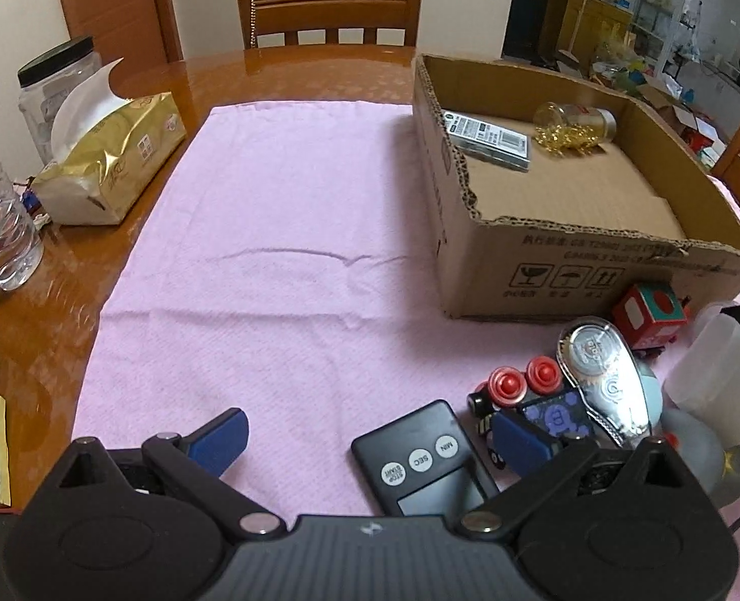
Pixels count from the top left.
Can you tell how far the correction tape @ (x=603, y=382) is from the camera? Use millimetres.
=> 158 mm
What depth does the camera see the flat grey packet @ (x=491, y=140) at? Use millimetres.
=> 287 mm
Distance between the point at (x=461, y=585) and the gold tissue pack @ (x=111, y=155) please
Use millimetres.
=> 332 mm
i need the depth for the red toy block @ (x=651, y=306)
Use millimetres.
=> 166 mm
